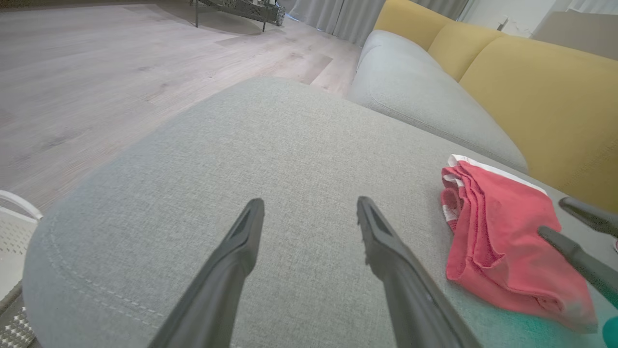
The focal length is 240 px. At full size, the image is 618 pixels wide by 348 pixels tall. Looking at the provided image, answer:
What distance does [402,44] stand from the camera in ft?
6.133

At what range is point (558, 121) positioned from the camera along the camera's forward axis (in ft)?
2.261

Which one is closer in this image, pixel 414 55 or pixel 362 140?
pixel 362 140

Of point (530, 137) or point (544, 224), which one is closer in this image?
point (544, 224)

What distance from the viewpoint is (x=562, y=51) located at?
81.8 centimetres

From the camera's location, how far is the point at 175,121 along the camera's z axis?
298 millimetres

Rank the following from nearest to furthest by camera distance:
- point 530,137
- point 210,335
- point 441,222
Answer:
point 210,335
point 441,222
point 530,137

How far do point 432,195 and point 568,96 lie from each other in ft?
2.680

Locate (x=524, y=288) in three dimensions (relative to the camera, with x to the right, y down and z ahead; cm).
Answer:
(19.1, 9.3, 19.9)

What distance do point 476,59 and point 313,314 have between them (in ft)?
5.797

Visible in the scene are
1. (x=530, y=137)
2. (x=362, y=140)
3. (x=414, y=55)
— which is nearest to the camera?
(x=362, y=140)

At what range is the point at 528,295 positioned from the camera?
200mm

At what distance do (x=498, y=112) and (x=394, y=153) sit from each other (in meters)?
0.970

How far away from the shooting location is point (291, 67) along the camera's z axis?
170.4 centimetres

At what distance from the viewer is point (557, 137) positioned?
0.673m

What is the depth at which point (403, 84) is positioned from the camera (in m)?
0.787

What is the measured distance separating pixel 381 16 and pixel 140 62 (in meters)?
2.447

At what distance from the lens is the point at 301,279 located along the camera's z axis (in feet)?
0.604

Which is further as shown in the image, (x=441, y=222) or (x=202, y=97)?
(x=202, y=97)

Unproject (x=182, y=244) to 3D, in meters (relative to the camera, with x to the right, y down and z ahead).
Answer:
(-0.096, 0.046, 0.179)

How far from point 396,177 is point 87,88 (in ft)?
3.726

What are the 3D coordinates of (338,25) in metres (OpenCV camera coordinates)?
(0.427, -2.276, 3.354)

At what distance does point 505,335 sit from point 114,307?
0.309 metres
